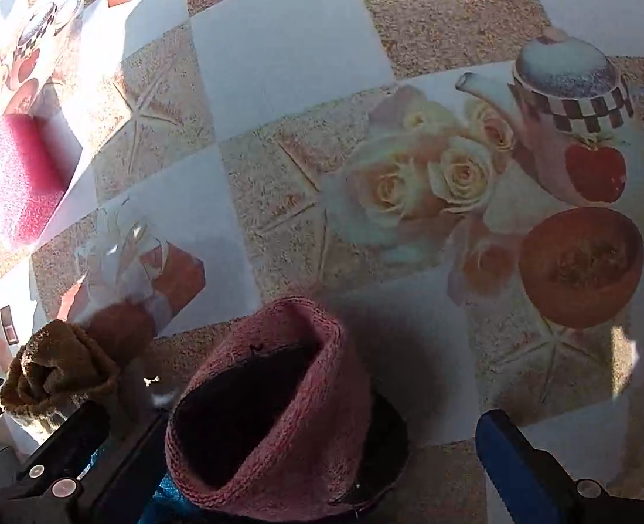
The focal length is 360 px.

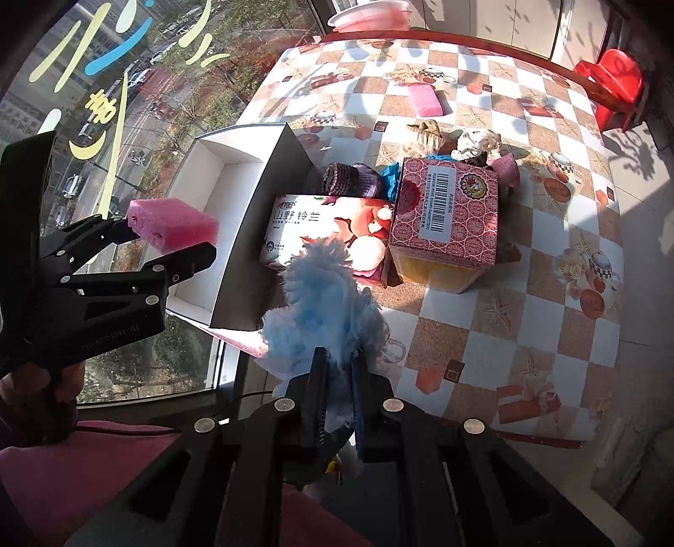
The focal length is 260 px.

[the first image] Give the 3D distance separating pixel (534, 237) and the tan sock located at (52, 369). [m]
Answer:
Straight line: 0.186 metres.
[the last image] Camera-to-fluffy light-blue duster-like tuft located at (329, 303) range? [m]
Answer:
The fluffy light-blue duster-like tuft located at (329, 303) sits about 0.127 metres away.
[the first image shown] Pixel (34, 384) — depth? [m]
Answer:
Approximately 0.108 metres.
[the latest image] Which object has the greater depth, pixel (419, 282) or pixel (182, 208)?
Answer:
It's pixel (419, 282).
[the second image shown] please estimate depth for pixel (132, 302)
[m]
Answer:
Close to 0.093 metres.
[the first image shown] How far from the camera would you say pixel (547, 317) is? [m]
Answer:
Somewhere near 0.103 metres.
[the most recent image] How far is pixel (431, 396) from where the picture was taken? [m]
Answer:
Looks like 0.275 metres.
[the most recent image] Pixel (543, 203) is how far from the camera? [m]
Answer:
0.275 metres from the camera.
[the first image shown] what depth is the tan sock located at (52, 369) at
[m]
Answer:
0.113 metres.
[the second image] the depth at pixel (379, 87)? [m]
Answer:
That's 0.384 metres.
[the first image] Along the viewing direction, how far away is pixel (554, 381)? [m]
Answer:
About 0.103 metres from the camera.
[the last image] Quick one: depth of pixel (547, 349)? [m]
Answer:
About 0.244 metres.
